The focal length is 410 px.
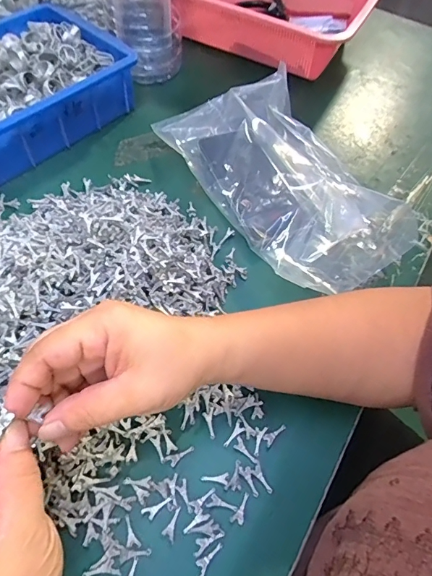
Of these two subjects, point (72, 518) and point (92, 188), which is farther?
point (92, 188)

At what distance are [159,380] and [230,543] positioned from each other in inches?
5.61

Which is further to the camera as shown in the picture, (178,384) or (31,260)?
(31,260)

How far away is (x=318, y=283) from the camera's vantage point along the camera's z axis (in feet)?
1.269

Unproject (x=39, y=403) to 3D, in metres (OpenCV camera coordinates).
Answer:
(-0.097, 0.063, 0.229)

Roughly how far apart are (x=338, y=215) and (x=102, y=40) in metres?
0.348

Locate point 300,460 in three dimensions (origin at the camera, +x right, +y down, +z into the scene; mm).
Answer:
(65, 132, 321)

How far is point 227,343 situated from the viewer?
0.256 metres

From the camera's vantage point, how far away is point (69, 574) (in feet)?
0.905

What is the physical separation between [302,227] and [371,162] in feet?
0.497

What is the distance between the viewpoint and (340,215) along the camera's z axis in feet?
1.446

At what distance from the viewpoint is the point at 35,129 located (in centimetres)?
42.8

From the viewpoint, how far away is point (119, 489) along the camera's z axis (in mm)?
299

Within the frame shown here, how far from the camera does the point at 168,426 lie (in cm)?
32.4

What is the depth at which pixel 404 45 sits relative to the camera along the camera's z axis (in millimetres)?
624

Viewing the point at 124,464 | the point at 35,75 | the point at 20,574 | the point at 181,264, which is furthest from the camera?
the point at 35,75

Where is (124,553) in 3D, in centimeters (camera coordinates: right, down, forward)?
(-6.1, 17.5, 28.1)

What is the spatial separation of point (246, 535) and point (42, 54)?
1.684ft

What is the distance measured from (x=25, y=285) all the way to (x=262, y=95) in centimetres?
34.1

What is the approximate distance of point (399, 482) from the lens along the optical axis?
24.3 centimetres

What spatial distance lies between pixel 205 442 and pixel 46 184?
12.48 inches

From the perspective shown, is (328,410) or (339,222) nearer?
(328,410)

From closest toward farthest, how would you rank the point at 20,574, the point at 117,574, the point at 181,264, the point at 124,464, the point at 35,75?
the point at 20,574
the point at 117,574
the point at 124,464
the point at 181,264
the point at 35,75
